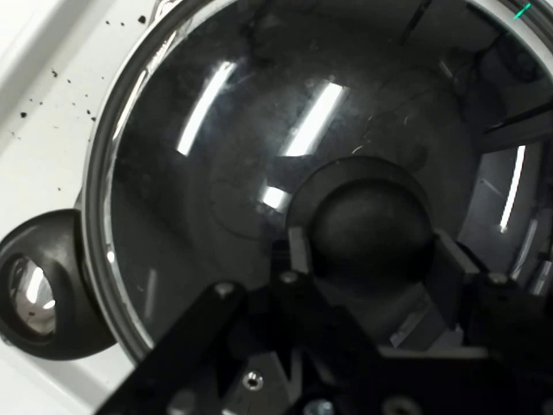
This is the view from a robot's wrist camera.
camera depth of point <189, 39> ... 20.1 cm
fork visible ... nope
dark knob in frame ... yep
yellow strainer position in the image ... not visible
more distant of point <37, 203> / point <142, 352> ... point <37, 203>
